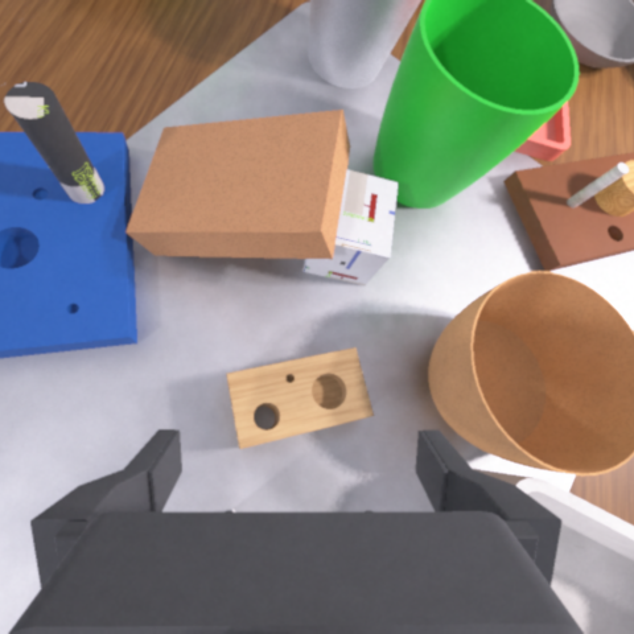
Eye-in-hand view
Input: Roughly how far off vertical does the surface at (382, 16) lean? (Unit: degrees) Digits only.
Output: 8
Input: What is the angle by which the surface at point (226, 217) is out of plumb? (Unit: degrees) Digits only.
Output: 65
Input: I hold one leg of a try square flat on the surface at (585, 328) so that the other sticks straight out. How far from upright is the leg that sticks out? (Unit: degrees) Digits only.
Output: 86
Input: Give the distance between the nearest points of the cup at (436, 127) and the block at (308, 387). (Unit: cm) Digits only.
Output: 12.7
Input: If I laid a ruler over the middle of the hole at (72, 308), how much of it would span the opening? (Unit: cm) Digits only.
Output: 0.6
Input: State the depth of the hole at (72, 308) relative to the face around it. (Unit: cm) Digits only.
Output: 0.4
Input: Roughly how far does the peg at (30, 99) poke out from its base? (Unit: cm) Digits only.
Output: 6.7
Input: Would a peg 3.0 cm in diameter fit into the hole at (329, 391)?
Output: No
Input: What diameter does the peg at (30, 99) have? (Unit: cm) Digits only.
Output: 2.1
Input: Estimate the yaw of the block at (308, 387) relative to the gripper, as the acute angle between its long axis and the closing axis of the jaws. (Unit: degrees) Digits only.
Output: 13
